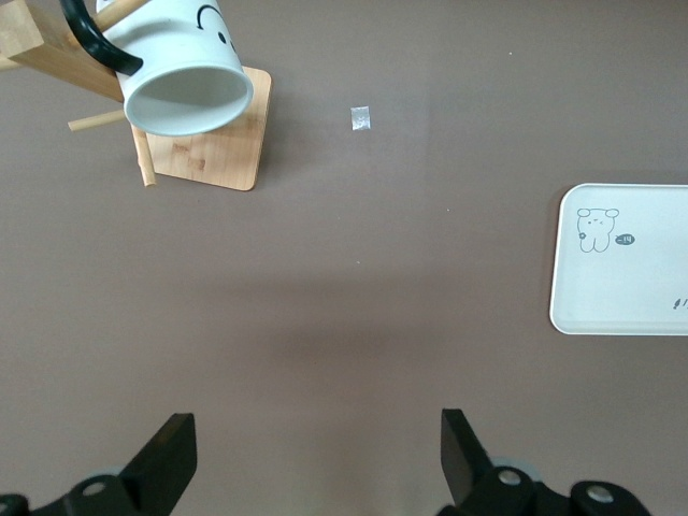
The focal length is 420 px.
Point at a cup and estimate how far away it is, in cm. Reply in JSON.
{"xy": [170, 53], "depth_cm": 27.4}
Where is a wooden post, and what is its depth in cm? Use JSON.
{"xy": [32, 34], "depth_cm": 23.7}
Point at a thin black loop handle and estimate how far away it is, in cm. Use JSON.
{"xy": [89, 37], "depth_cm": 25.0}
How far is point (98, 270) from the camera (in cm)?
60.2
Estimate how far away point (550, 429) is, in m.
0.647
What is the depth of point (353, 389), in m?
0.634
